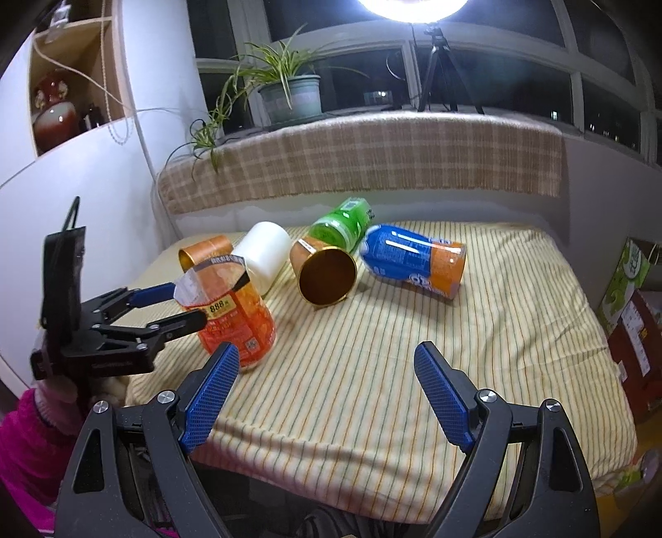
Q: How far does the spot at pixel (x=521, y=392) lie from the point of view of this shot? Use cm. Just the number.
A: 15.4
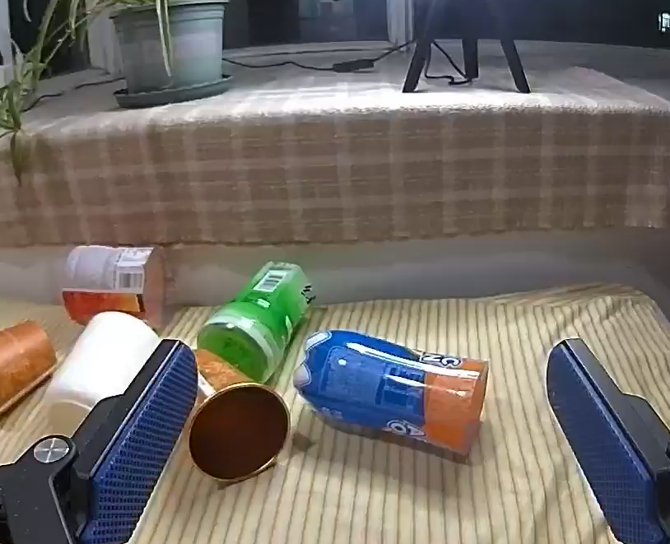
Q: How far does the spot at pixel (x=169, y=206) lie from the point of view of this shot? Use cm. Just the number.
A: 47.7
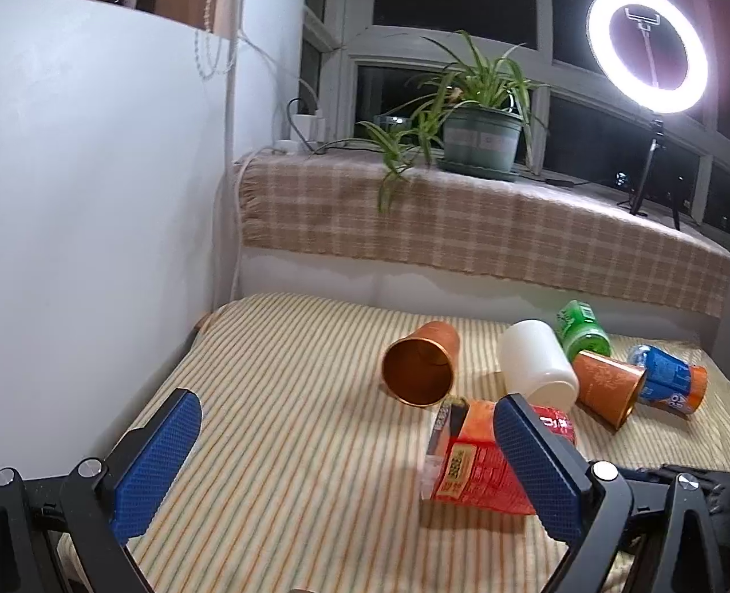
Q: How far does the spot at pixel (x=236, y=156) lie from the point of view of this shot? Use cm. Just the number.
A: 47.5
